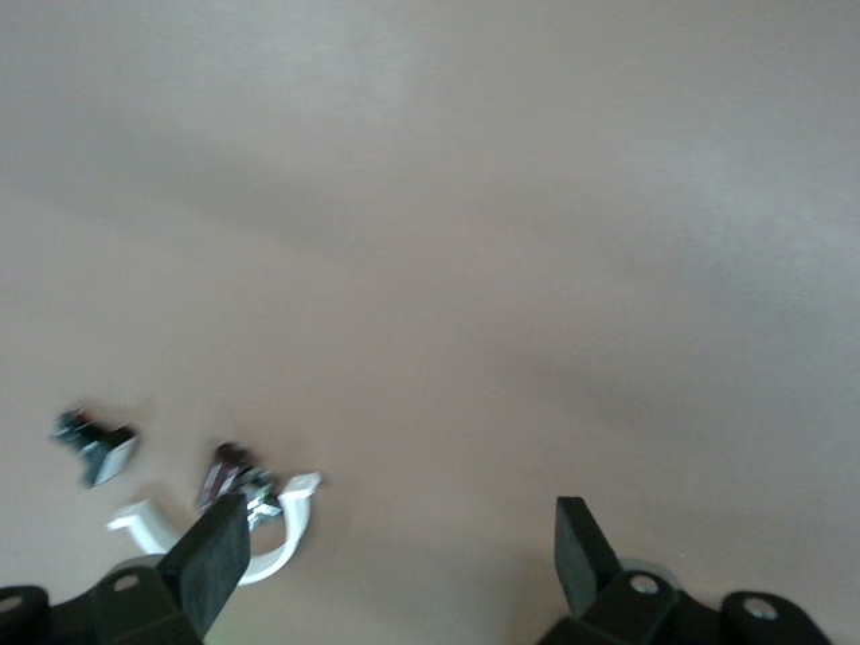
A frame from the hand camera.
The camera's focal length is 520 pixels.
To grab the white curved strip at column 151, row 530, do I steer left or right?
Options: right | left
left

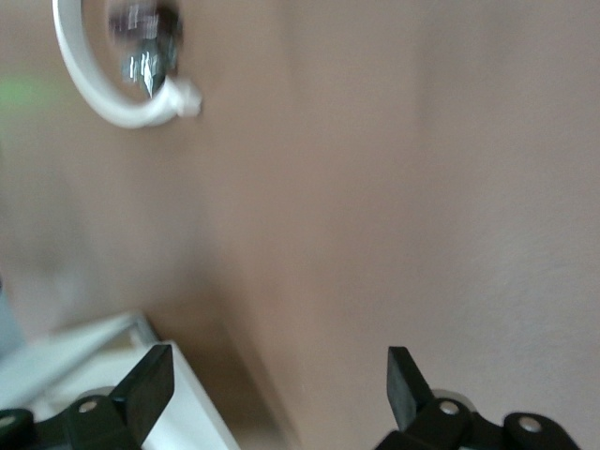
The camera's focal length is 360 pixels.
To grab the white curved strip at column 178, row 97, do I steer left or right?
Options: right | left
left

